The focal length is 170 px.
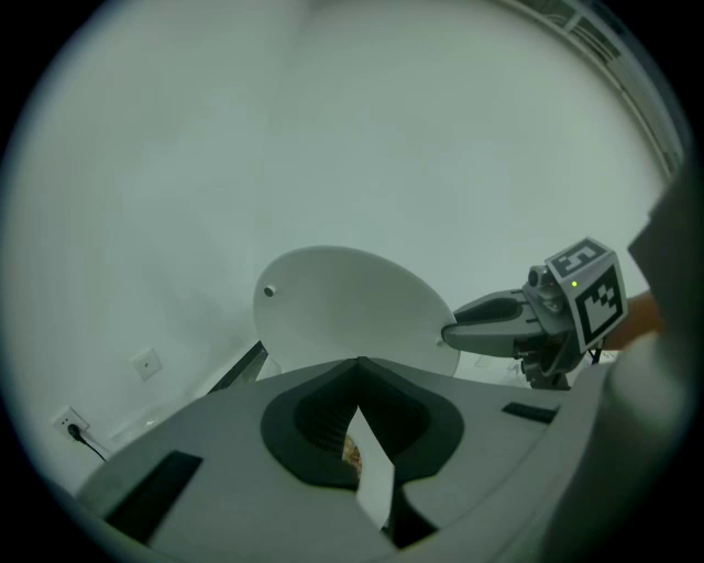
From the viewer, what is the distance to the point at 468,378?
662mm

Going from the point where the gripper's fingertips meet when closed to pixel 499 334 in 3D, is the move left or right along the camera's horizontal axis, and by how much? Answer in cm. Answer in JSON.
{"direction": "right", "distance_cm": 12.5}

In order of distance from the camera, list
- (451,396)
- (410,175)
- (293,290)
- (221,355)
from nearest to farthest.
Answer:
1. (451,396)
2. (293,290)
3. (410,175)
4. (221,355)

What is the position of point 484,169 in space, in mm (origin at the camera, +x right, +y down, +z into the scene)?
(439, -373, 394)

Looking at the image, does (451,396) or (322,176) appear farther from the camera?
(322,176)

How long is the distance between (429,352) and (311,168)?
652mm

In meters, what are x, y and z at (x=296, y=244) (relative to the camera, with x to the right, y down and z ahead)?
(-0.221, -0.152, 0.636)

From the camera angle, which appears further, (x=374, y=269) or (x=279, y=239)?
(x=279, y=239)

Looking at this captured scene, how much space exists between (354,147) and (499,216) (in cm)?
54.7

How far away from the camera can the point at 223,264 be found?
1.808ft

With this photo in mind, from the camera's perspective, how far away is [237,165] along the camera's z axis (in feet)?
1.509

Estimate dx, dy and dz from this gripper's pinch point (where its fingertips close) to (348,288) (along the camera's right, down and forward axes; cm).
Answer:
(-1.1, -4.7, 5.3)

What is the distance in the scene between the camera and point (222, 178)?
42.8 centimetres

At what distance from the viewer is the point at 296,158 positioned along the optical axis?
52.0 centimetres

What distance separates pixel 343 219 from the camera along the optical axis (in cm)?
56.3

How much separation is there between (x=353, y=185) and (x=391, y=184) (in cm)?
12.6

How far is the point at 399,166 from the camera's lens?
0.463m

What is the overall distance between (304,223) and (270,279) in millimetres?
489

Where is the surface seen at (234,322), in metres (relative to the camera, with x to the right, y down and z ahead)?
(-0.539, 0.187, 0.661)

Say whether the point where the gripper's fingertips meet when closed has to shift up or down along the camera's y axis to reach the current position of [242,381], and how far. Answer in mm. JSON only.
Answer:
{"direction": "down", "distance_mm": 444}

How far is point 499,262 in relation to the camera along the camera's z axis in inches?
18.71

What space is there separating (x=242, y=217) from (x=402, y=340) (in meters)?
0.725

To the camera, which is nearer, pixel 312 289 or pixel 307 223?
pixel 312 289

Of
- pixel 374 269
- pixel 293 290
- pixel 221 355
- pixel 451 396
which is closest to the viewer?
pixel 451 396

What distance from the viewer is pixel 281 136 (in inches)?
19.52

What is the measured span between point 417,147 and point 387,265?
1.759ft

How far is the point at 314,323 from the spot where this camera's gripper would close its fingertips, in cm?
9.8
